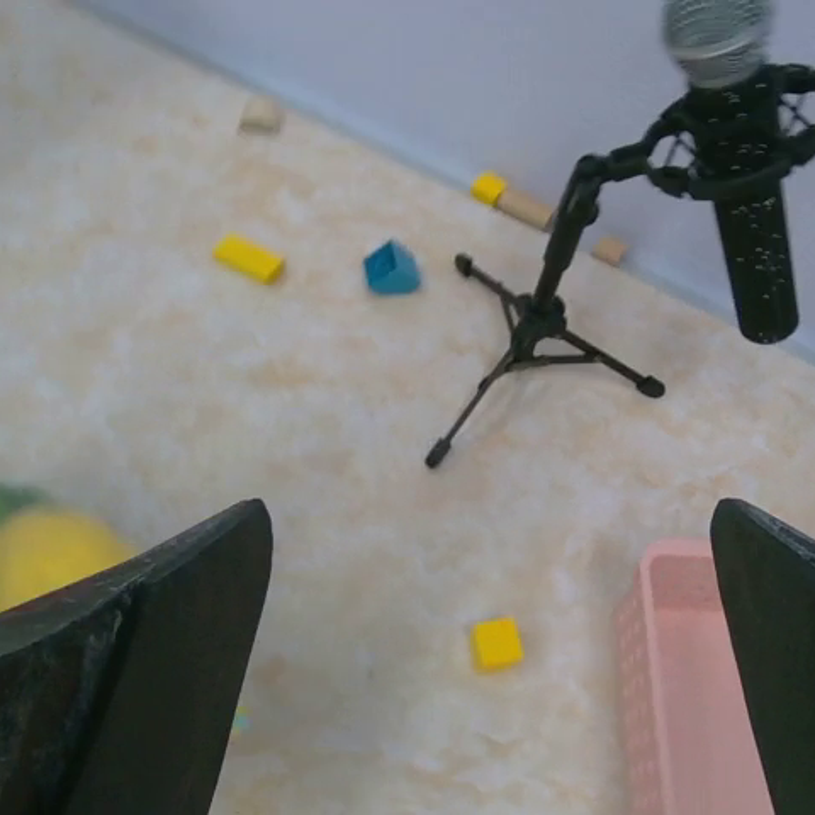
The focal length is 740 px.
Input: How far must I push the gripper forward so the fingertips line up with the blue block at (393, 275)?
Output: ~36.8 cm
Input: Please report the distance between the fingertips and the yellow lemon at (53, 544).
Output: ~19.1 cm
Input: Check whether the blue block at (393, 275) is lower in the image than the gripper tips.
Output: no
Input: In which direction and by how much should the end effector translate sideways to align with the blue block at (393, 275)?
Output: 8.7 cm to the left
